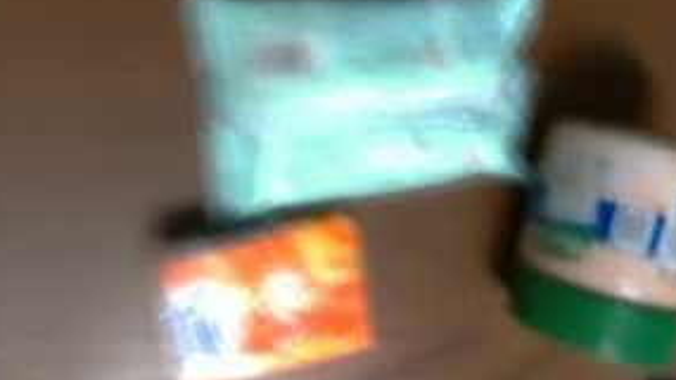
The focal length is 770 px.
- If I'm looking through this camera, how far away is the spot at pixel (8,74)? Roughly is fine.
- 11 inches
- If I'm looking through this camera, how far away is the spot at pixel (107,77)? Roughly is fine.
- 11 inches
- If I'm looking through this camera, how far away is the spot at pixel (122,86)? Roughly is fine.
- 11 inches
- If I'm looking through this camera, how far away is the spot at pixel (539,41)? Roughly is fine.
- 13 inches
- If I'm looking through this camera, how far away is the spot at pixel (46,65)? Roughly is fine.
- 11 inches
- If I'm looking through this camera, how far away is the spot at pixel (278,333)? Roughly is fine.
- 11 inches
